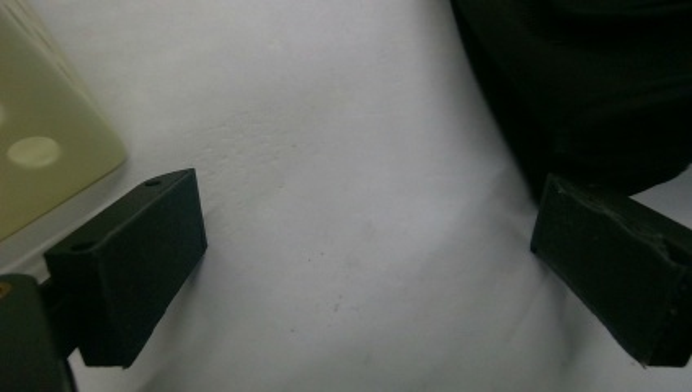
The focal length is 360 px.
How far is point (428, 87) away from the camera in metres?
0.121

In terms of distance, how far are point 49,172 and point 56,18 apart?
0.074 meters

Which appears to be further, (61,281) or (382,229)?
(382,229)

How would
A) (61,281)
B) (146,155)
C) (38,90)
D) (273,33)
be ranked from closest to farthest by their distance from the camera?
(61,281), (38,90), (146,155), (273,33)

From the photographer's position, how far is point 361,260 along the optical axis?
9.5 centimetres

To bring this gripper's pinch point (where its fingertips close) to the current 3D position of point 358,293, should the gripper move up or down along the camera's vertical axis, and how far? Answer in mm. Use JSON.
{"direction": "down", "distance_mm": 23}

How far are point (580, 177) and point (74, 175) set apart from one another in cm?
13.1

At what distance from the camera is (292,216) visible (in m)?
0.100

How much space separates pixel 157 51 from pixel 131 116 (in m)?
0.028

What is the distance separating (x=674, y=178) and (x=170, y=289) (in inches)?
5.59

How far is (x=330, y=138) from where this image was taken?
0.111 metres

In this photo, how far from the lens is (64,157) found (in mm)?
92

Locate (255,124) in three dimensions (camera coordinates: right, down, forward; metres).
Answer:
(-0.029, -0.023, 0.112)

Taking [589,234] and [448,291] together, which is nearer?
[589,234]

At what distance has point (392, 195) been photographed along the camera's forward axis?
0.104 meters

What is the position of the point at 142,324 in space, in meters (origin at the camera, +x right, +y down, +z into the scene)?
(-0.037, 0.023, 0.065)

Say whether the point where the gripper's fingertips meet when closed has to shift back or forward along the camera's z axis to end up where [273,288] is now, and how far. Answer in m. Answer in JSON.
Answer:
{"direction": "back", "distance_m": 0.020}

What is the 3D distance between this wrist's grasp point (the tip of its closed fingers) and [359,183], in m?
0.010

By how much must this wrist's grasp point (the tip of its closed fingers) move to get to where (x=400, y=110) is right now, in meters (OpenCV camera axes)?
(0.008, -0.030, 0.005)

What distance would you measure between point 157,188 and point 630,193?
11.8 cm

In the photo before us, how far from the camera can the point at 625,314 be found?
0.062 meters

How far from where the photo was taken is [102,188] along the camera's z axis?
0.335 feet

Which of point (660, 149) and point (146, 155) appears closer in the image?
point (660, 149)

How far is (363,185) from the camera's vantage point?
10.5cm

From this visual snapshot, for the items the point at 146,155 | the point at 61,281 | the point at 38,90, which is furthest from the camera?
the point at 146,155

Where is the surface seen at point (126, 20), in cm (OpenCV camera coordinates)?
(-8.1, -6.5, 12.9)
